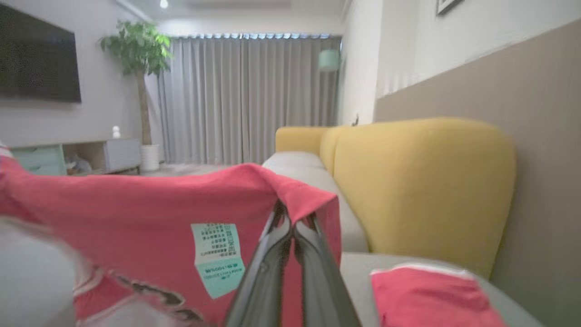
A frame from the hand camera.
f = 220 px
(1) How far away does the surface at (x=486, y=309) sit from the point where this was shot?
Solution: Approximately 0.299 m.
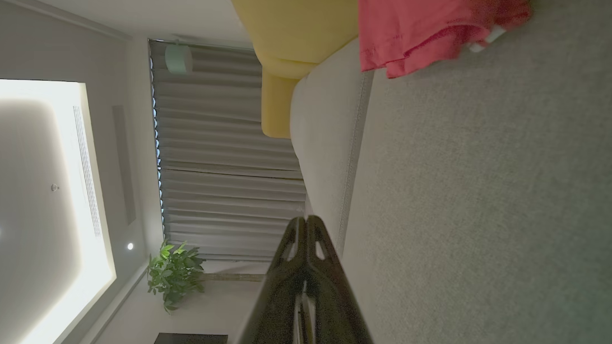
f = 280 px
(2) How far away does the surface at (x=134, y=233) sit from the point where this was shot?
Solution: Approximately 3.631 m.
